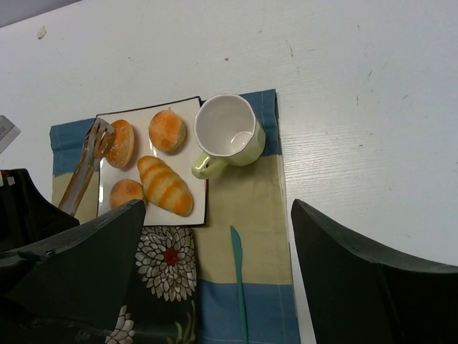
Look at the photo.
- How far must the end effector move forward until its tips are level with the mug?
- Approx. 9.7 inches.
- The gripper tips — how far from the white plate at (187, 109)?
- Estimated at 13.9 inches.
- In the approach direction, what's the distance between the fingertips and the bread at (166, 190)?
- 7.0 inches.
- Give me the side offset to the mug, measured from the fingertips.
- About 0.2 inches right.
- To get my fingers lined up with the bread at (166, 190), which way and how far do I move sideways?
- Maybe 3.7 inches left.
